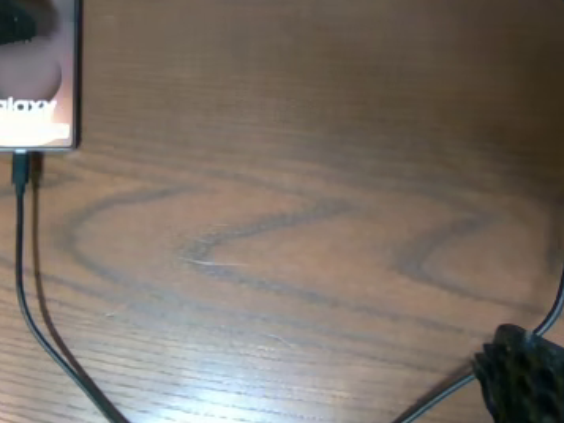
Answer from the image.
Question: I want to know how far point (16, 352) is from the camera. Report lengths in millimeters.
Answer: 341 mm

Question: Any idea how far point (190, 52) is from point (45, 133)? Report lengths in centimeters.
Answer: 12.2 cm

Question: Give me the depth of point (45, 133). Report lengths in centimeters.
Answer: 35.3 cm

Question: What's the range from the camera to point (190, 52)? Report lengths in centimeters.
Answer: 37.0 cm

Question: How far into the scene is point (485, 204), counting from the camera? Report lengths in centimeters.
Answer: 34.7 cm

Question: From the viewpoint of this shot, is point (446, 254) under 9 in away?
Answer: no

